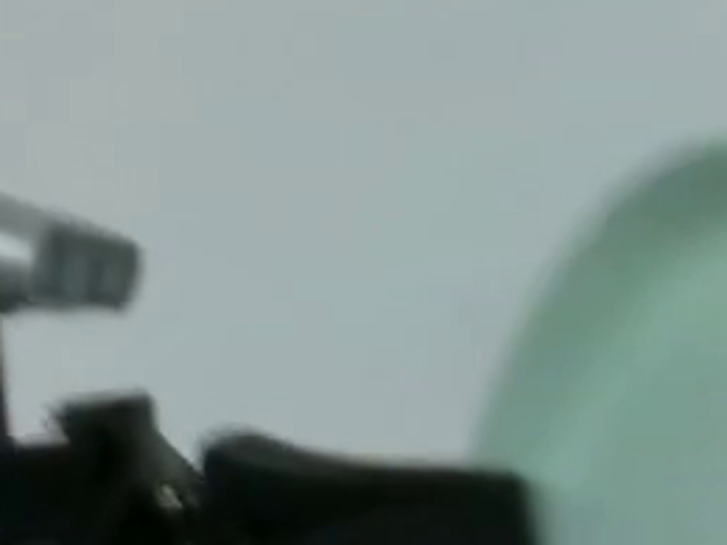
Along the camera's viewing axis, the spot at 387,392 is 72.4cm out.
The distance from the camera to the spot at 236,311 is 73.7cm.
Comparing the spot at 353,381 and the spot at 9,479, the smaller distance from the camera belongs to the spot at 9,479.
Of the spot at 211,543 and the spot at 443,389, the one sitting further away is the spot at 443,389.
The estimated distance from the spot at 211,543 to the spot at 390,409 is 35.7cm.
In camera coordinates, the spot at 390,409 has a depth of 72.7cm.
